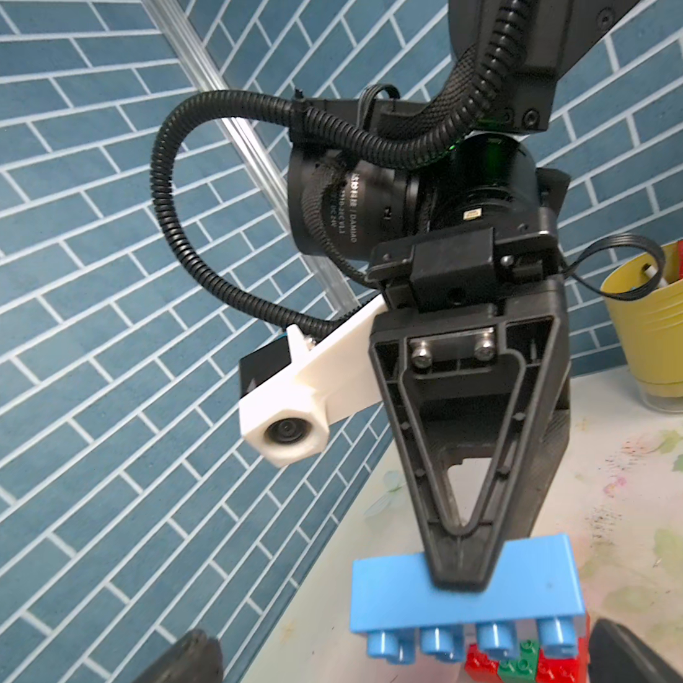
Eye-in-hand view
How much further along its pointing direction must the tool tip go to reach the level of the light-blue lego brick near (400, 597)?
Answer: 1.5 cm
